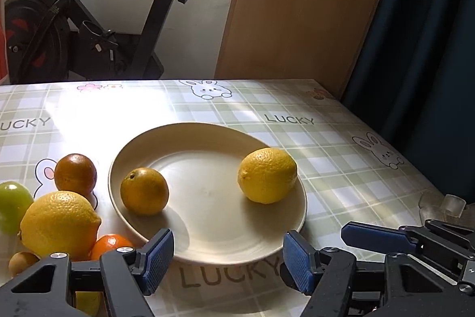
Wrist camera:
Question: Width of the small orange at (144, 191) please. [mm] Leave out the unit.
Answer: 42

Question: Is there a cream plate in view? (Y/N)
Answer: Y

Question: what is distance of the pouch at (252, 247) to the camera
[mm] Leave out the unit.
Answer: not in frame

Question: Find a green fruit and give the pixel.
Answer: (9, 201)

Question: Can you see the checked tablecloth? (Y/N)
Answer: Y

